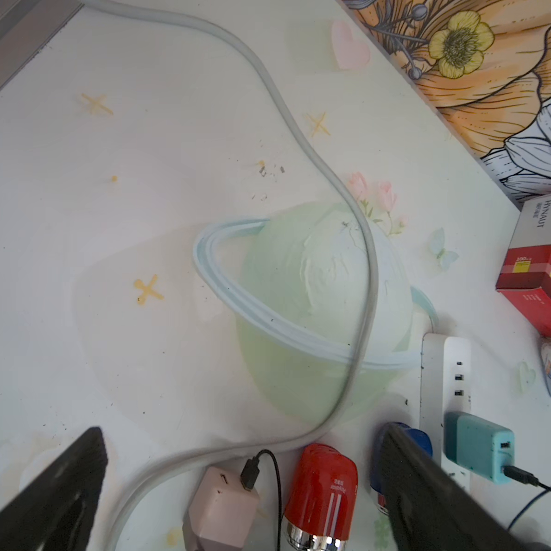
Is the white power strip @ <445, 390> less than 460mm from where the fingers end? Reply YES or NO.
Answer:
YES
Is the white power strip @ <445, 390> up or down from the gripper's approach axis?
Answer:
down
